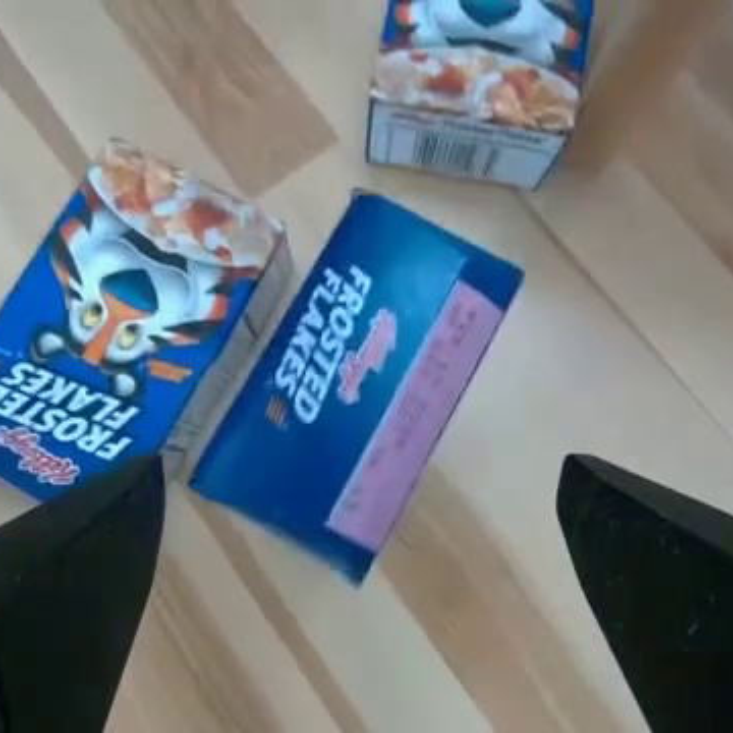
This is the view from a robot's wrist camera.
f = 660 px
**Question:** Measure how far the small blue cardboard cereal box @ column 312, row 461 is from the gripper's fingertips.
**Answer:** approximately 1.6 centimeters

